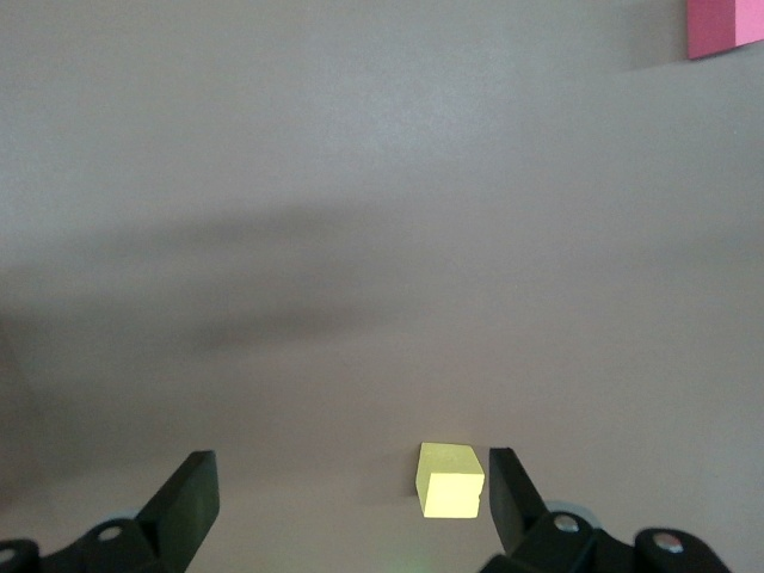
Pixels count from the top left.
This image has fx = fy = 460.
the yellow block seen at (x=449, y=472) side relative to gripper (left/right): right
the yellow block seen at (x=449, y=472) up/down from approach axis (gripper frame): down by 18.4 centimeters
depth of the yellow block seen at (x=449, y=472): 51.2 centimeters
